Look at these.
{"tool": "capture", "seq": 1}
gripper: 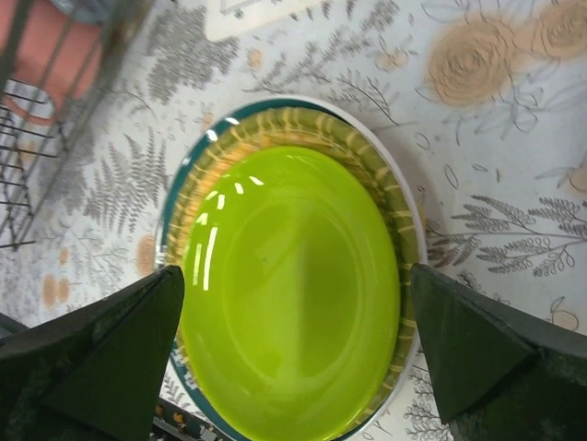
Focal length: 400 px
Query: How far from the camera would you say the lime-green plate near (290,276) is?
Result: Close to 22.1 cm.
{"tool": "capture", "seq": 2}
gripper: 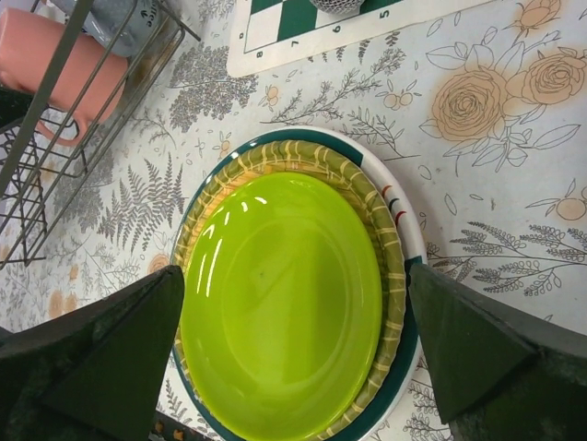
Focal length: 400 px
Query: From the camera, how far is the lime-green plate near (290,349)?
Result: 23.3 cm, roughly.
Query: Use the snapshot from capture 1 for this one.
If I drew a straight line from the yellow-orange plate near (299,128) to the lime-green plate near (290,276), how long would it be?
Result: Around 8.0 cm.
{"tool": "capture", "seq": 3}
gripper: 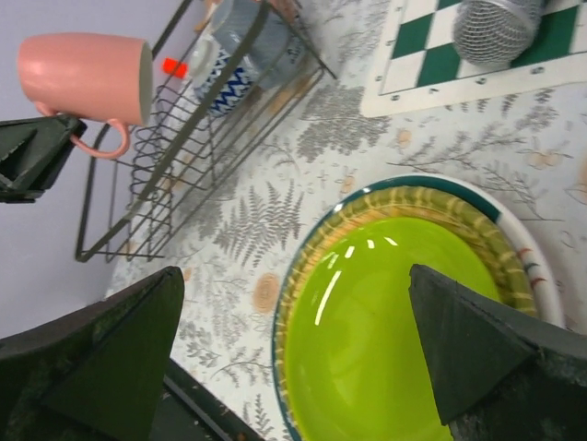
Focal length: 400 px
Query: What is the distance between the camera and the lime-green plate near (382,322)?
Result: That's 25.2 cm.
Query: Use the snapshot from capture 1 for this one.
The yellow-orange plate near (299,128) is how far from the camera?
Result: Roughly 21.1 cm from the viewpoint.
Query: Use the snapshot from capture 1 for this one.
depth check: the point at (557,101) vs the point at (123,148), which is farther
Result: Looks like the point at (123,148).
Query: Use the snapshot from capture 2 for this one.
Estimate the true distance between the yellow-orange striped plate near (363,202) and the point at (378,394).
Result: About 9.4 cm.
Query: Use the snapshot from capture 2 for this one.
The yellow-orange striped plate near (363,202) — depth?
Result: Close to 20.8 cm.
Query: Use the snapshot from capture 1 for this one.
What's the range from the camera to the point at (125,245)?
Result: Estimated at 38.0 cm.
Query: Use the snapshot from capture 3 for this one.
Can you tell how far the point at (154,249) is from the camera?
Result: It's roughly 63.3 cm from the lens.
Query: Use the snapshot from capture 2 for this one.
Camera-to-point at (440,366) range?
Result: Roughly 11.7 cm.
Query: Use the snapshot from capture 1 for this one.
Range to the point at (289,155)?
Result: I'd say 21.0 cm.
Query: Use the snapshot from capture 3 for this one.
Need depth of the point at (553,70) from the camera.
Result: The depth is 24.7 cm.
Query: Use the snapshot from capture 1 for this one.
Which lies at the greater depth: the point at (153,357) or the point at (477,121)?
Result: The point at (477,121) is the more distant one.
